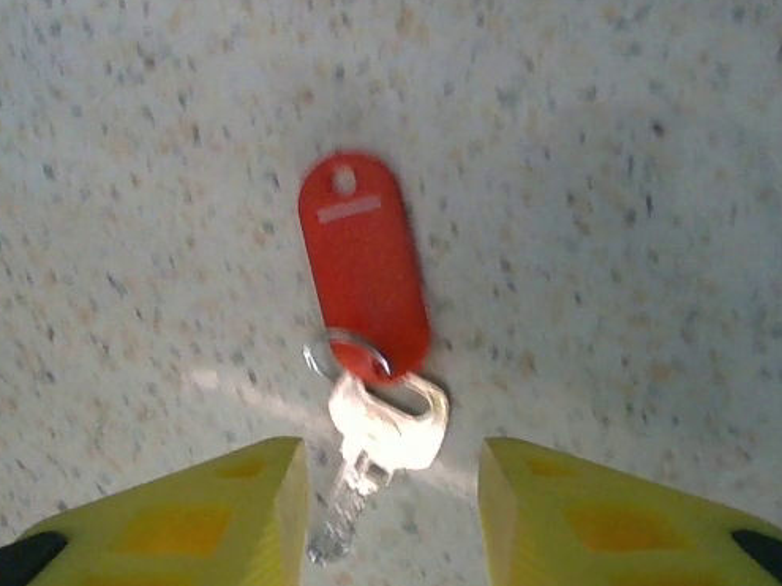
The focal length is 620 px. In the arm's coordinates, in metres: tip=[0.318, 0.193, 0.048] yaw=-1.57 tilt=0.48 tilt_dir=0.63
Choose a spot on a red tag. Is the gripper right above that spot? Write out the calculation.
Red tag: at (365, 262)
Where the gripper would land: (442, 392)
Error right in the image ≈ -0.015 m
Error up in the image ≈ 0.027 m
Image right, in the arm's axes = (cos(yaw), sin(yaw)) = (cos(-1.57), sin(-1.57)) = (0.001, -1.000)
Image up, in the arm's axes = (-sin(yaw), cos(yaw)) = (1.000, 0.001)
Move = error right × image right + error up × image up = -0.015 × (0.001, -1.000) + 0.027 × (1.000, 0.001) = (0.027, 0.015) m
Target = tip + move = (0.318, 0.193) + (0.027, 0.015) = (0.345, 0.208) m
Distance to move = √(0.027² + 0.015²) = 0.031 m
Lined up (within 0.02 m)? 0.031 ≥ 0.02, so no
